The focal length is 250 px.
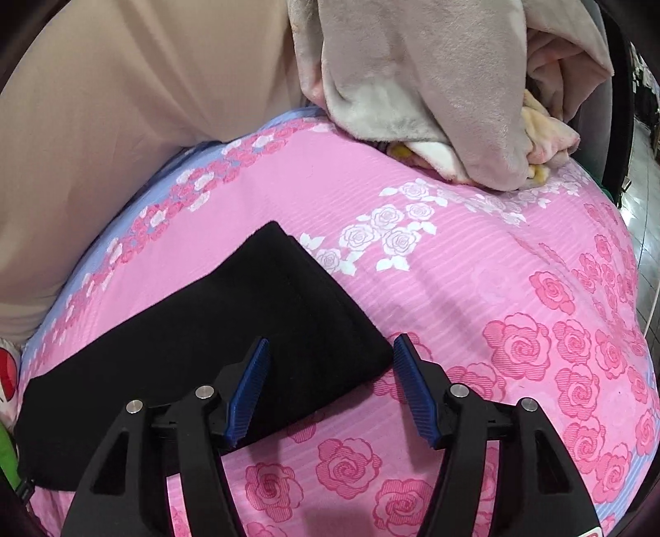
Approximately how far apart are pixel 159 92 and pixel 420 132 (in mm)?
376

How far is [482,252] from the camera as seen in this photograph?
0.465 feet

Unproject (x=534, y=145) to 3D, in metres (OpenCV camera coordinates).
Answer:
(0.224, -0.146, 0.194)

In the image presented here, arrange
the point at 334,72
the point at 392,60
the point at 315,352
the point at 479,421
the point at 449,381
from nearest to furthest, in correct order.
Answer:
the point at 479,421 < the point at 449,381 < the point at 315,352 < the point at 392,60 < the point at 334,72

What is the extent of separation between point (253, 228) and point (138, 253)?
0.690 ft

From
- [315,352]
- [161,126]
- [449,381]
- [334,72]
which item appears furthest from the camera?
[161,126]

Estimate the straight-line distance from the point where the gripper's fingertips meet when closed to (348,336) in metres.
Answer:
0.010

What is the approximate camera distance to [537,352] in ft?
0.320

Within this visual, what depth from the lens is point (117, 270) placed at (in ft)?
0.904

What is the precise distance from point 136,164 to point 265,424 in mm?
486

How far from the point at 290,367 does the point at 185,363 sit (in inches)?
2.88

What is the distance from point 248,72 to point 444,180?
1.068 feet

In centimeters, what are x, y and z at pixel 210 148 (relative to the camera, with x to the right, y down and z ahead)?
(-22.4, -22.7, 38.0)

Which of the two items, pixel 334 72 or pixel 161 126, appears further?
pixel 161 126

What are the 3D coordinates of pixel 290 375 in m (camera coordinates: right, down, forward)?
(-0.023, 0.051, 0.121)

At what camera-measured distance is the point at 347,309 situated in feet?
0.438

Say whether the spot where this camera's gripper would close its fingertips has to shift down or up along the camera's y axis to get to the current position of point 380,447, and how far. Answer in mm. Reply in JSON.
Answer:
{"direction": "down", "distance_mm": 44}

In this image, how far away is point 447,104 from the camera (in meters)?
0.194

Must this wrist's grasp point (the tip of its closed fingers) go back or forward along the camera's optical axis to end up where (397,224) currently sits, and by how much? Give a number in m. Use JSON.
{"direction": "forward", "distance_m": 0.044}

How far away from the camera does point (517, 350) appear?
10.2 cm

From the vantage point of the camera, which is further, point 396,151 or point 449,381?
point 396,151

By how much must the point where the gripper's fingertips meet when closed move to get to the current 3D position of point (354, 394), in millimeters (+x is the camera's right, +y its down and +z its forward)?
(9, 23, -11)

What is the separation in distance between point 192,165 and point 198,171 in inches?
1.77

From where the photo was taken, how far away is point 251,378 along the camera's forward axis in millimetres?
85

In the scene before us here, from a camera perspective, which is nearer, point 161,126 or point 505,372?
point 505,372

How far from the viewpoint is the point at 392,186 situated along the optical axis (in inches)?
7.91

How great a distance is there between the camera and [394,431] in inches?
4.03
